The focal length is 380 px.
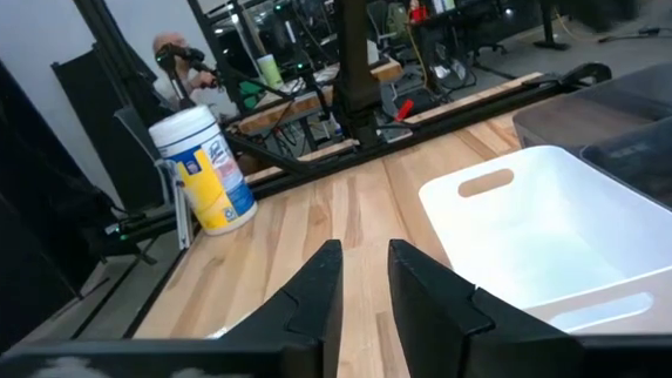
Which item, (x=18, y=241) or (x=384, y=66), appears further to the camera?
(x=18, y=241)

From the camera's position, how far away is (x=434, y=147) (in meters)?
0.685

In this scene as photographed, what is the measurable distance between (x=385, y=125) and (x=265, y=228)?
1.053 ft

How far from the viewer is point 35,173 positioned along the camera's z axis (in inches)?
105.29

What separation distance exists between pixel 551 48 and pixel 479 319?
15.885 ft

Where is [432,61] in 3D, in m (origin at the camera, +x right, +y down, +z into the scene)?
(0.964, -1.273, 3.824)

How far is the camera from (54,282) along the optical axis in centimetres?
256.8

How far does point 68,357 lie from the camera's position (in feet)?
0.110

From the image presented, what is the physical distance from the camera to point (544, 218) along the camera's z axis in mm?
385

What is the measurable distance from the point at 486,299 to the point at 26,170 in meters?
3.348

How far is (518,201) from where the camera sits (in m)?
0.387

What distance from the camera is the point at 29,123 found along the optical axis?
2652mm

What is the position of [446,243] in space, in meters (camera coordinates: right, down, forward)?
(0.095, 0.047, 0.327)

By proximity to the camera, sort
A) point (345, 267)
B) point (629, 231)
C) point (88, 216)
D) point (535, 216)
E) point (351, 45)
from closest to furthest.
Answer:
point (629, 231)
point (535, 216)
point (345, 267)
point (351, 45)
point (88, 216)

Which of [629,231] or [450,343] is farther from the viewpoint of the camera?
[629,231]

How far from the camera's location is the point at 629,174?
0.347 meters

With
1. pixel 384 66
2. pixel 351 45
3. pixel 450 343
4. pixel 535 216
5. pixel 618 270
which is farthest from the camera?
pixel 384 66

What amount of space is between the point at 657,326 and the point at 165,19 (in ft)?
9.616

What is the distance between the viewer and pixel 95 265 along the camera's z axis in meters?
2.938

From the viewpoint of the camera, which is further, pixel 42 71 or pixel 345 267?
pixel 42 71

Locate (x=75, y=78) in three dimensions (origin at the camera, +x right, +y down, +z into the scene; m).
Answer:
(-1.787, -0.761, 2.610)

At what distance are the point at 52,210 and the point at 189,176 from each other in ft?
9.064

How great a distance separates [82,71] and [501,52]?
4351 millimetres
